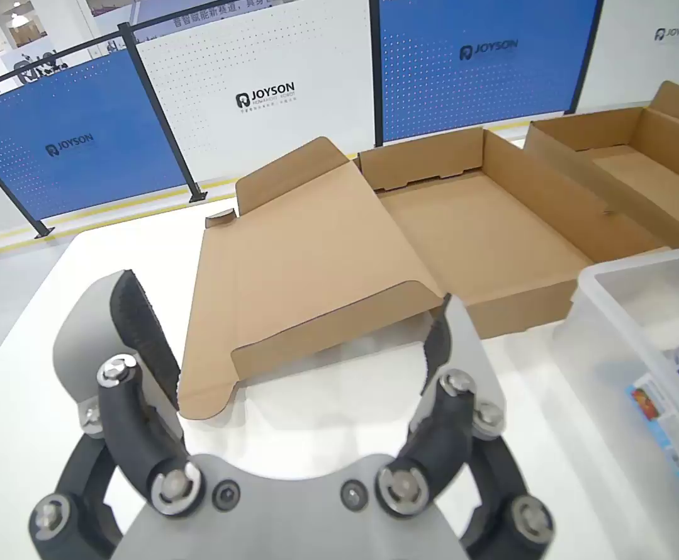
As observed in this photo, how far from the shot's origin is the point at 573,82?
2.30 metres

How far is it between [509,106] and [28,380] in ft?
9.75

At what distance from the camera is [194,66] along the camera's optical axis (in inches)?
68.71

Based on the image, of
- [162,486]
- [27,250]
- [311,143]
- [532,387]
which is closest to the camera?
[162,486]

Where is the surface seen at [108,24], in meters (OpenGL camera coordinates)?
(-1.541, 1.743, -1.743)

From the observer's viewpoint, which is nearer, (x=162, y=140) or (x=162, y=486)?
(x=162, y=486)

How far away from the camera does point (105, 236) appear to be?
0.52m

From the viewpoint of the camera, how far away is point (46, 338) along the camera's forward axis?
35.9cm

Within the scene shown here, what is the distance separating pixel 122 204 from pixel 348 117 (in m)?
2.01

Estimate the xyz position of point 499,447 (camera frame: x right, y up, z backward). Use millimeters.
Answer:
(44, -46, -85)

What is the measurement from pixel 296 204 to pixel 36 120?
250.8 cm

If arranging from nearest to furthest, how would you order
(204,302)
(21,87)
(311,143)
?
(204,302) < (311,143) < (21,87)

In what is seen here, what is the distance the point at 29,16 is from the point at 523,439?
10.941 ft

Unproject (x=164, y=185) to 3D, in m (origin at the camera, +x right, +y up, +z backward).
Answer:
(-1.368, 0.744, -2.204)

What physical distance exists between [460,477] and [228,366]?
0.728ft

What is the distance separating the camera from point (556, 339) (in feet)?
1.00

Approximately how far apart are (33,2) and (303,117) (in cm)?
193.2

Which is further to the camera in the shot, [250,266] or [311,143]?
[311,143]

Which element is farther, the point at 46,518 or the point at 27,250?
the point at 27,250

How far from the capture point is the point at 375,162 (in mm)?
485

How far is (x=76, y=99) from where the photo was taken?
1683 millimetres

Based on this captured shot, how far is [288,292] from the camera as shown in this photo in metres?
0.34

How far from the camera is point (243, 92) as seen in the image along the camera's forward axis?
189.5 cm
